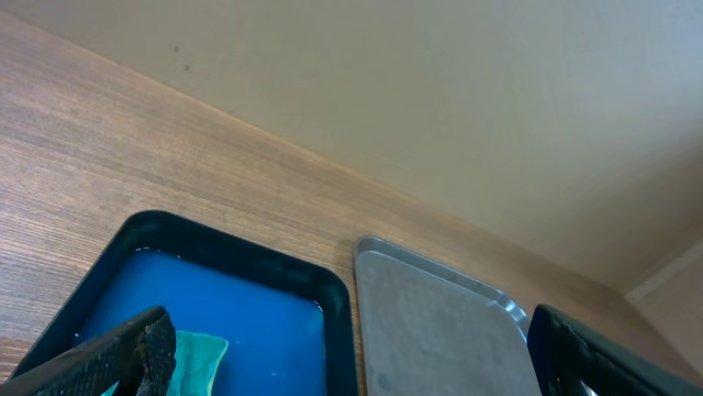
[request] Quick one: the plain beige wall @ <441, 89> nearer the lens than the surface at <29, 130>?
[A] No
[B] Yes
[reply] [A]
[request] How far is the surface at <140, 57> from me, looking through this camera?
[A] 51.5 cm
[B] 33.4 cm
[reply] [A]
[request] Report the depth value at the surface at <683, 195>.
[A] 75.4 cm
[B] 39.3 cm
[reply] [A]
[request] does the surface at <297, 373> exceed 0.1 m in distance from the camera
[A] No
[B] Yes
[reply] [B]
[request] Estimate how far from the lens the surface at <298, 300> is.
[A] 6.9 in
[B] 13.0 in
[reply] [B]
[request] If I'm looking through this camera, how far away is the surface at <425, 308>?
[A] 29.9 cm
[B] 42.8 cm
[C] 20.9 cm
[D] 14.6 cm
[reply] [B]
